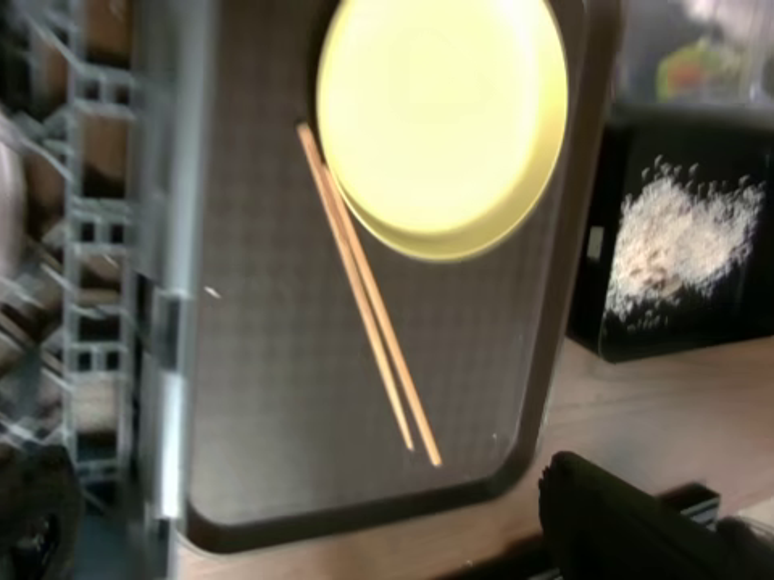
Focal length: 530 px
From the hand's current position, the yellow plate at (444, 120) is to the right.
The gripper's remaining advance to be level with the yellow plate is 278 millimetres.
